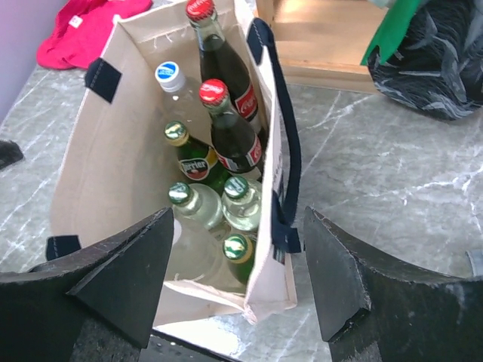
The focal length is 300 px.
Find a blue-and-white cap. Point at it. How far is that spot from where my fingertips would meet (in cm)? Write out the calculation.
Where the fingertips would meet: at (236, 216), depth ≈ 14.9 cm
Blue-and-white cap: at (171, 79), depth ≈ 34.7 cm
Forward = object depth - fingertip depth = 34.7 - 14.9 = 19.8 cm
Right of the fingertips ≈ -8.3 cm
Down from the fingertips ≈ -13.6 cm
Total distance = sqrt(forward^2 + right^2 + down^2) = sqrt(19.8^2 + (-8.3)^2 + (-13.6)^2) = 25.4 cm
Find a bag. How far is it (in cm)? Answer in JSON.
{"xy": [119, 167], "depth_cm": 34.7}
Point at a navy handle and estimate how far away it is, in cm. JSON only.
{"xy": [284, 234], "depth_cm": 22.2}
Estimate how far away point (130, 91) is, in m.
0.35
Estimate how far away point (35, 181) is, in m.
0.59
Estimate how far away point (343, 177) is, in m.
0.48
